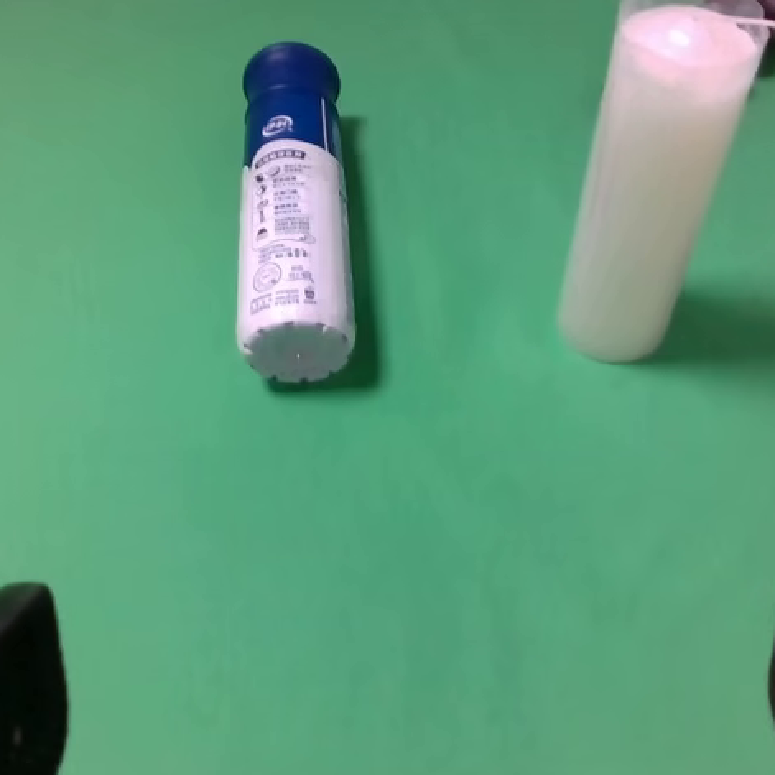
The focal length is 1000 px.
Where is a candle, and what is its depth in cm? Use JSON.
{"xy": [685, 61], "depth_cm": 31.3}
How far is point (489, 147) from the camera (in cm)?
52.7
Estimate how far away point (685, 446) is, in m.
0.39
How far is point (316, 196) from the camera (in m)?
0.43
